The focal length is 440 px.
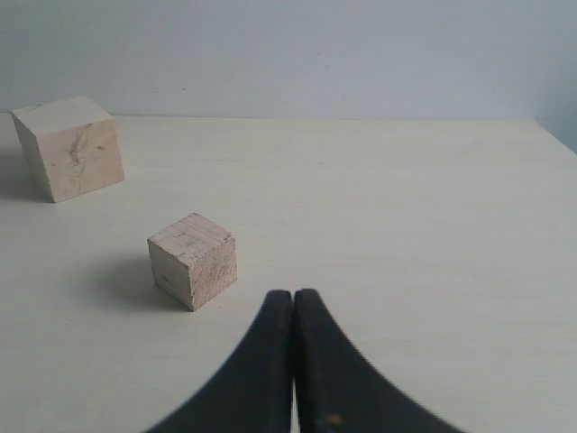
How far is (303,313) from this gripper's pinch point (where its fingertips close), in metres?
0.021

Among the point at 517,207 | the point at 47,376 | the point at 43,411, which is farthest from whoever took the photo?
the point at 517,207

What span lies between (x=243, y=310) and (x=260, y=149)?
287mm

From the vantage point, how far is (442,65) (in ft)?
2.158

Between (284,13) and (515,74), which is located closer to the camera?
(284,13)

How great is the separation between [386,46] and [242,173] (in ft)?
0.941

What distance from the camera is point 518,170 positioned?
57.7 cm

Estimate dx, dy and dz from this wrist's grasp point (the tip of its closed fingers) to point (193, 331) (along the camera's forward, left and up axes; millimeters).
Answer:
(220, 73, -68)

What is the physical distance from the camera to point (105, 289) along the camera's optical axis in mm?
373

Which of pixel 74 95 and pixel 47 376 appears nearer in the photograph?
pixel 47 376

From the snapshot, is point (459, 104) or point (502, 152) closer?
point (502, 152)

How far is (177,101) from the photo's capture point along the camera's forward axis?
2.196 feet

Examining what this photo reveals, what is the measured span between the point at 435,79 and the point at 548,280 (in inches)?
14.45

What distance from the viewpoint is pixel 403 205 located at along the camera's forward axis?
0.499 m

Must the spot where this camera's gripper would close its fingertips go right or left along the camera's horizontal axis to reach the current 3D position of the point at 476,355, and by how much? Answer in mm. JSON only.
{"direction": "right", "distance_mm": 138}

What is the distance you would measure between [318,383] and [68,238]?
411 mm

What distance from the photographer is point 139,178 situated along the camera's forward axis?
20.66 inches

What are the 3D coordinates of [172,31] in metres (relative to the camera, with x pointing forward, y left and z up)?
(0.612, 0.157, 0.228)

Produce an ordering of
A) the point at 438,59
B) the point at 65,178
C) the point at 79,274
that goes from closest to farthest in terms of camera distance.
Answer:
the point at 79,274
the point at 65,178
the point at 438,59

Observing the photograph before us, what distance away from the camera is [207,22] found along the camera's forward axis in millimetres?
607

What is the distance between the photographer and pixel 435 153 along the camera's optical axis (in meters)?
0.608

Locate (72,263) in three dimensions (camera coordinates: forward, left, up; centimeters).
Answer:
(39.7, 19.0, -5.8)

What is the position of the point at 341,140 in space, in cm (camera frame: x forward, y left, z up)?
(63.4, -7.7, 8.2)

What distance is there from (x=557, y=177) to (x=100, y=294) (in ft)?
1.777

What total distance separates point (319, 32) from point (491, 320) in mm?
437

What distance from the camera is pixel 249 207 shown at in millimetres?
483

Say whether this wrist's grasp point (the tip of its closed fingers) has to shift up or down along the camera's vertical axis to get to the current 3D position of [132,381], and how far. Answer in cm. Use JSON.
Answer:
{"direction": "down", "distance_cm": 9.0}
